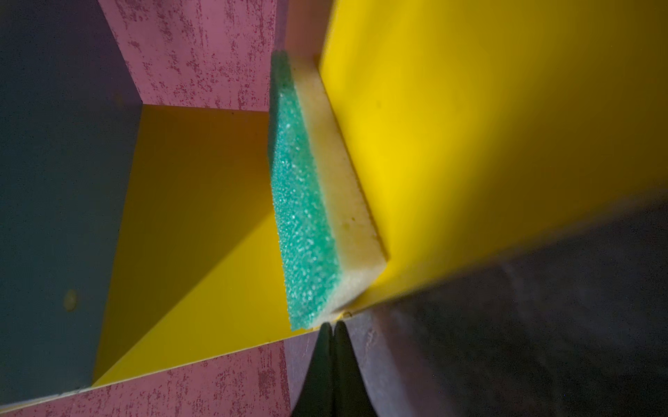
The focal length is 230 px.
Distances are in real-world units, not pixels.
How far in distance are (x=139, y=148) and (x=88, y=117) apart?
5.4cm

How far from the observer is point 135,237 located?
155 millimetres

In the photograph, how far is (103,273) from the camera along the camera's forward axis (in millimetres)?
136

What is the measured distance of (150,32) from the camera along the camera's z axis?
31.3 cm

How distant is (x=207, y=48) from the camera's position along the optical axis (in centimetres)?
34.5

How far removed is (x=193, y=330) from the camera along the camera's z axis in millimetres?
143

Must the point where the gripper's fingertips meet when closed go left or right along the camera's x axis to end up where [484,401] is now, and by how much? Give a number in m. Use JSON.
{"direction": "right", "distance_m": 0.036}

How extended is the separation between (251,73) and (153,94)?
16.2 centimetres

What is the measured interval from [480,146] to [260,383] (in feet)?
1.76

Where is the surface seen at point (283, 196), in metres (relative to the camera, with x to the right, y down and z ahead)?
(-0.022, -0.004, 0.113)

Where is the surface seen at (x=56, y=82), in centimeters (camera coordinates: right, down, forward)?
(-13.2, -5.5, 11.3)

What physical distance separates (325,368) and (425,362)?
32 mm

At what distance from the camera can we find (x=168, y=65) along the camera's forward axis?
0.35m

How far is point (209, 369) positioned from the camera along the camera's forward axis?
430 millimetres

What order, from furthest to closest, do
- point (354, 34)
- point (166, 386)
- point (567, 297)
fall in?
point (166, 386) > point (354, 34) > point (567, 297)

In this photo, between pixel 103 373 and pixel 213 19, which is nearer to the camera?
pixel 103 373

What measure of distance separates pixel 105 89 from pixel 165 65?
0.25m

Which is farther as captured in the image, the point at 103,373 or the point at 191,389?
the point at 191,389

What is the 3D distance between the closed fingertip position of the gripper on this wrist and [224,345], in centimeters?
8.7

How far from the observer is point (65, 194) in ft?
0.37

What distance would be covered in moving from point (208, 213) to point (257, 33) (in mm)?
295

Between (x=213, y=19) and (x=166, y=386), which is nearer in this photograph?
(x=213, y=19)

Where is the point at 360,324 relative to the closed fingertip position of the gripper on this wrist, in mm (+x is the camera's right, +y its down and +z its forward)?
(15, 6, 22)

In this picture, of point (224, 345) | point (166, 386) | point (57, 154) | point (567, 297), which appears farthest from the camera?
point (166, 386)

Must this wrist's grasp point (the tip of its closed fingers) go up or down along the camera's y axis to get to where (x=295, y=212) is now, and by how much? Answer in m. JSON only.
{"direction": "up", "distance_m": 0.047}

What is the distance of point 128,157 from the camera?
176 millimetres

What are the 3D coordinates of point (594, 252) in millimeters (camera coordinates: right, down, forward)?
(41, 7, 37)
